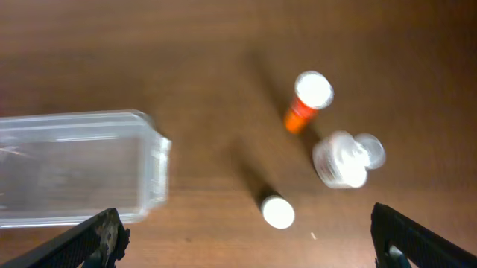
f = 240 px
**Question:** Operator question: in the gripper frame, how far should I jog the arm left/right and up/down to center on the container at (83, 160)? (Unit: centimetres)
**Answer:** 24.6 cm left, then 12.8 cm down

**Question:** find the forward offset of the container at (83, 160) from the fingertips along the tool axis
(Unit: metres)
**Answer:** 0.257 m

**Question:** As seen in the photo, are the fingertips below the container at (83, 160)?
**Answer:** yes

